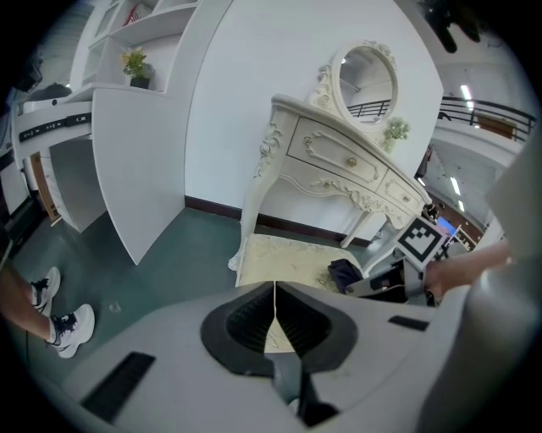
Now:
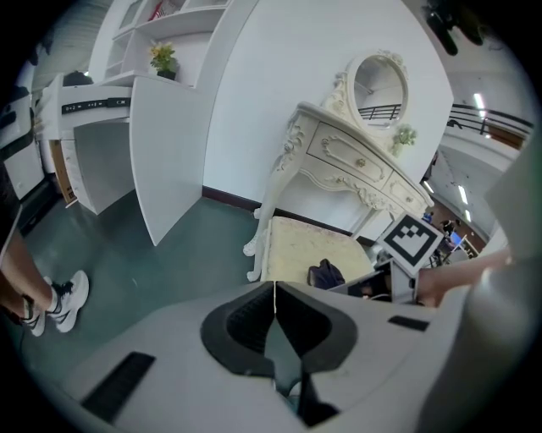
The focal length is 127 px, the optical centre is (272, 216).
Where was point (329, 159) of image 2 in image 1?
[314, 160]
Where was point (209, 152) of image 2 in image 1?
[189, 160]
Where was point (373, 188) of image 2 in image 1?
[367, 189]
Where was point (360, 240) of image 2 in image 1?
[355, 243]
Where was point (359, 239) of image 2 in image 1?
[353, 242]
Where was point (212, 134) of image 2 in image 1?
[191, 141]
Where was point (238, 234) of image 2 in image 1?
[224, 245]
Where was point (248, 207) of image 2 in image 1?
[234, 216]
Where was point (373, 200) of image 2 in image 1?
[367, 202]
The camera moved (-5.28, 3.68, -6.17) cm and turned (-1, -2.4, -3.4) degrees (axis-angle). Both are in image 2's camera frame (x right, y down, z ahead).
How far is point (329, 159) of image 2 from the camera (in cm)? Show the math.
In image 1: (314, 160)
Lens distortion: too large to triangulate
Estimated depth ~ 41.7 cm
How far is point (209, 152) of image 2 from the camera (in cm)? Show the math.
In image 1: (189, 160)
Lens distortion: too large to triangulate
Estimated depth ~ 82.3 cm
